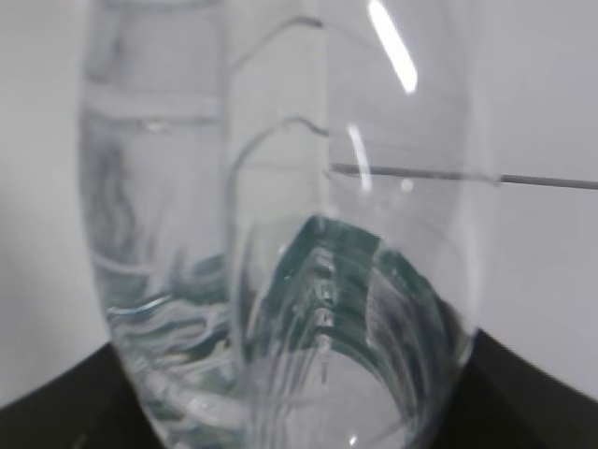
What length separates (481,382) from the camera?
0.072m

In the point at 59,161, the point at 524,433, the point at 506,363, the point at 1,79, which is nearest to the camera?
the point at 524,433

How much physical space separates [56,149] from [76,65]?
0.047m

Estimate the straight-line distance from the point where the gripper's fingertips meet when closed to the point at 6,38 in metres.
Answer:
0.175

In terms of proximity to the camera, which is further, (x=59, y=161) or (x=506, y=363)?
(x=59, y=161)

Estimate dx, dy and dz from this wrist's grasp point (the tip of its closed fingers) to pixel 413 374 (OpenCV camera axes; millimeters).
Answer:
(26, 11, -21)

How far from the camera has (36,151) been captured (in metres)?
0.217

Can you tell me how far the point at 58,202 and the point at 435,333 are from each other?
20.9 cm

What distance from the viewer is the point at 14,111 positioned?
0.202 m

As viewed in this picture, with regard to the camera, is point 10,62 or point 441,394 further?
point 10,62

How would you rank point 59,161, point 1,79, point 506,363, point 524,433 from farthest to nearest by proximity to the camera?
point 59,161
point 1,79
point 506,363
point 524,433

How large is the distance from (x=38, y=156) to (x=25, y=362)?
0.097 metres

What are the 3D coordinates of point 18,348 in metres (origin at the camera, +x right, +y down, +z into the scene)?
(-0.130, 0.065, 0.212)

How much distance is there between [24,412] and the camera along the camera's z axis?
6.6cm

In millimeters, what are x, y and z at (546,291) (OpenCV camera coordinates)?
(134, 46, 253)

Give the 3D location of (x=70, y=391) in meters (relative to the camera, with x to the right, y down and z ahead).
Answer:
(-0.036, 0.029, 0.072)

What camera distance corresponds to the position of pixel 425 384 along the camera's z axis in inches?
3.66

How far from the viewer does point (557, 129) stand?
0.846 feet

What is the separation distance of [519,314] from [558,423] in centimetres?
21.8

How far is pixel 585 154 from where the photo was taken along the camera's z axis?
9.86 inches

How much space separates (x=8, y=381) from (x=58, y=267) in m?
0.056

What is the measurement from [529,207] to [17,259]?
0.262m

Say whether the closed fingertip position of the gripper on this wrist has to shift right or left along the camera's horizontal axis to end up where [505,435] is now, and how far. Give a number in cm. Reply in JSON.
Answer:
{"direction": "right", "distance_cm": 2.7}

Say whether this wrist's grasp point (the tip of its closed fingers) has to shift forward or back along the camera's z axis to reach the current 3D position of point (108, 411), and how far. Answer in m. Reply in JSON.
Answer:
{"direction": "back", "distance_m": 0.055}

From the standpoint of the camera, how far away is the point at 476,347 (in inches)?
3.30

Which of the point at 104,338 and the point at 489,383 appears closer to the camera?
the point at 489,383

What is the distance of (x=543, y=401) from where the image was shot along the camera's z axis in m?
0.066
